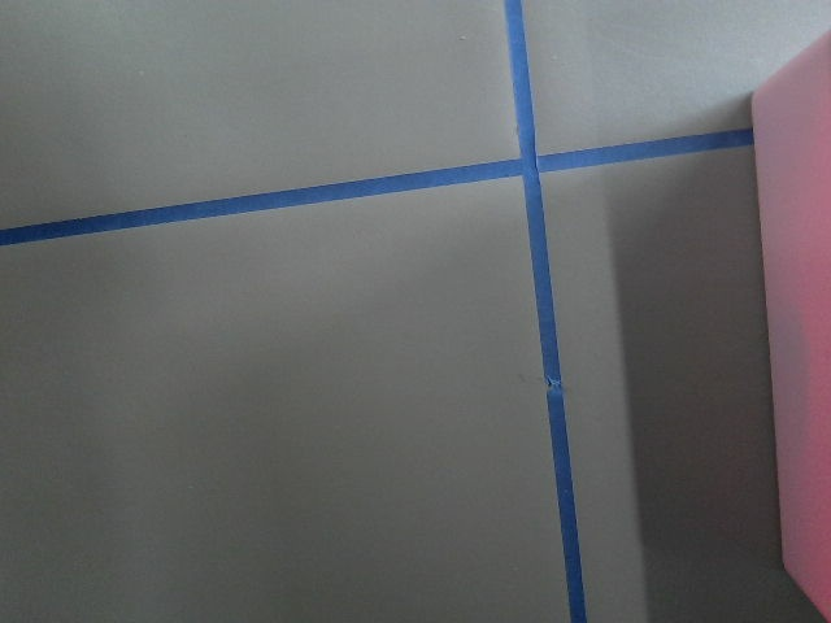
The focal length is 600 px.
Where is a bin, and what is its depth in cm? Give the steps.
Position in the image: (799, 326)
Endpoints: (791, 61), (791, 575)
Span in the image = 575 - 61 = 514 px
True span ~ 29.3 cm
Distance from the camera = focal length * true span / span in the image = 600 * 29.3 / 514 = 34.2 cm
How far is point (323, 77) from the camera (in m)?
0.36
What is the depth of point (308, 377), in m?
0.38
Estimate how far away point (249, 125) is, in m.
0.37
